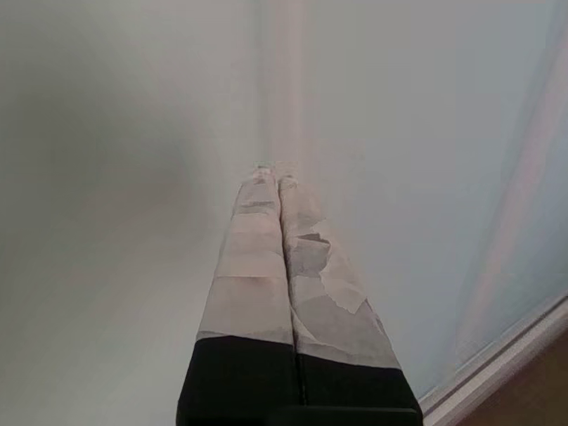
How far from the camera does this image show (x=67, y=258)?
268 millimetres

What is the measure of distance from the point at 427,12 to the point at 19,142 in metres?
0.299

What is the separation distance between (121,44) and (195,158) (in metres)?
0.085

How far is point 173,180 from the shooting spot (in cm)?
28.8

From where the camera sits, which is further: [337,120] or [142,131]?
[337,120]

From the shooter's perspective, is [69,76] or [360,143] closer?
[69,76]

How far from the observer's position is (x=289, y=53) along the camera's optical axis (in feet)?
0.965

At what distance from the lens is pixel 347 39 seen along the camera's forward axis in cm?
31.7

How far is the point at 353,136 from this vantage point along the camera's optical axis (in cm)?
36.6

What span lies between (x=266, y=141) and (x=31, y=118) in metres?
0.153

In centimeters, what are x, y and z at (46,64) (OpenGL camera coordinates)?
(-11.9, 7.5, -21.3)

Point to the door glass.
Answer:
[26, 169]

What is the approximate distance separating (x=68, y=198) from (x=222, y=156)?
0.336 feet

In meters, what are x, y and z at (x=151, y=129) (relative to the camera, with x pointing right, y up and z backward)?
(-0.080, 0.050, -0.262)

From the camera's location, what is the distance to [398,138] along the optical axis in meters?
0.399

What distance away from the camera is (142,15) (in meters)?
0.230

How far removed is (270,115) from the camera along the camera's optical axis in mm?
309

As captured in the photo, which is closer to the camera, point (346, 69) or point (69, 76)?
point (69, 76)
